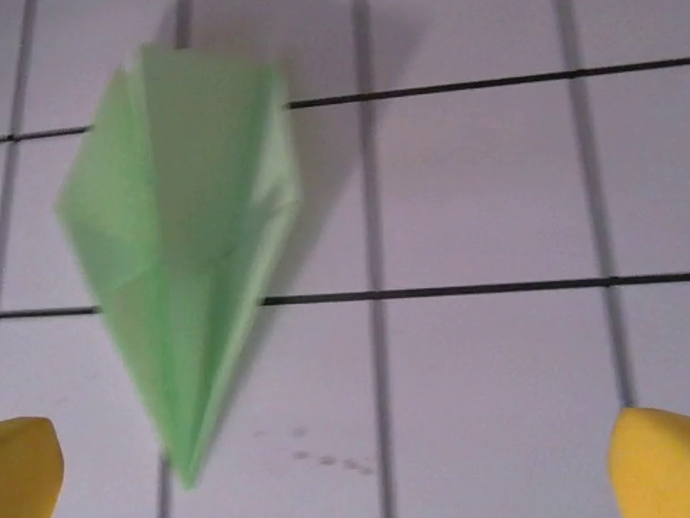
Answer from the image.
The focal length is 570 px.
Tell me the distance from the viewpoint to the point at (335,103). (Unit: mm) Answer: 286 mm
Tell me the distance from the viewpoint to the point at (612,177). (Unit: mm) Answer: 257 mm
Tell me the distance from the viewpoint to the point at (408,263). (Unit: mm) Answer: 260 mm
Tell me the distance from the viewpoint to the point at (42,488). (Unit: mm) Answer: 89 mm
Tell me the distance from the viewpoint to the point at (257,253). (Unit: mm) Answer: 269 mm
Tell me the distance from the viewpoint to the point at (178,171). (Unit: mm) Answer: 256 mm
